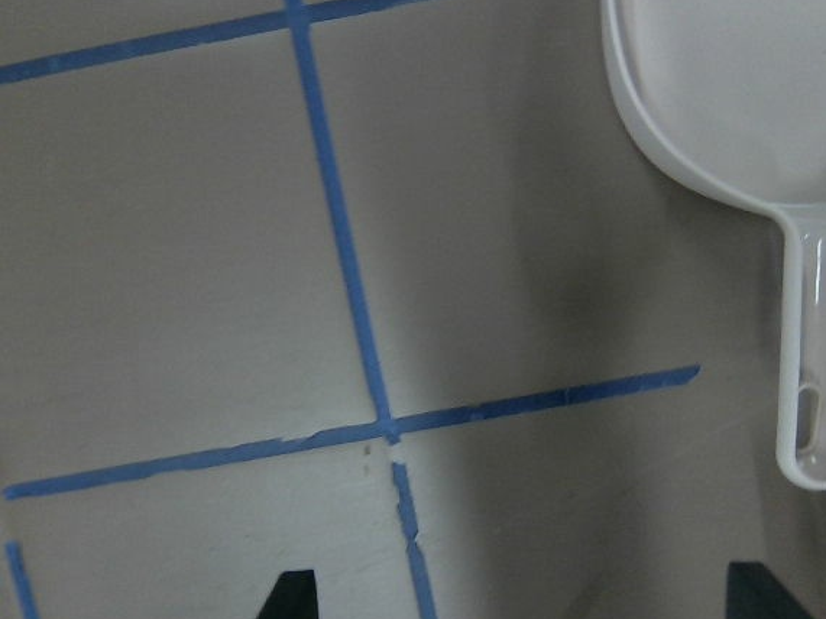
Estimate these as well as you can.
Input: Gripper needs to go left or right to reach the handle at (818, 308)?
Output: right
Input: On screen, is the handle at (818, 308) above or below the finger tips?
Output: above
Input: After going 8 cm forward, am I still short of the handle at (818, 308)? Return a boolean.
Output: true
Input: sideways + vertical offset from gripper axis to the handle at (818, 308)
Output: right 15.3 cm, up 5.4 cm
